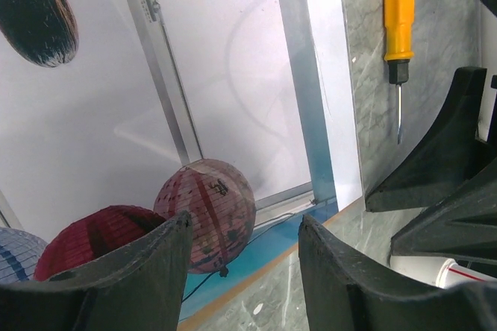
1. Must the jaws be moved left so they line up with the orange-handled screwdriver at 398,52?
No.
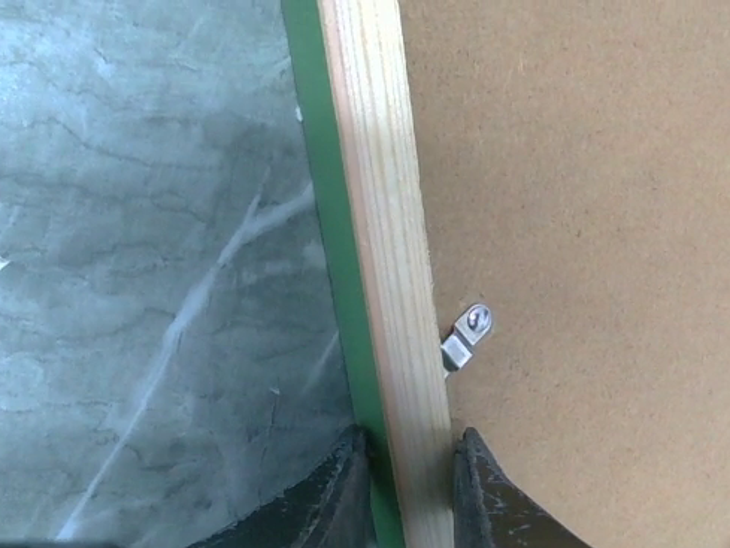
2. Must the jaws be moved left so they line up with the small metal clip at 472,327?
No.
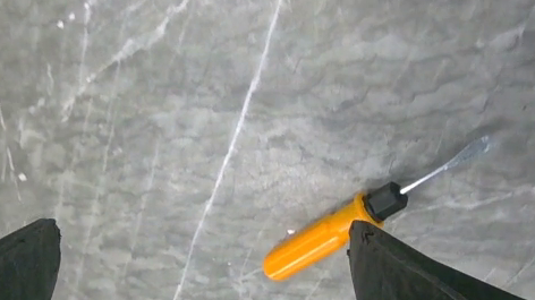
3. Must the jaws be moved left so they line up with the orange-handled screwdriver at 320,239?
No.
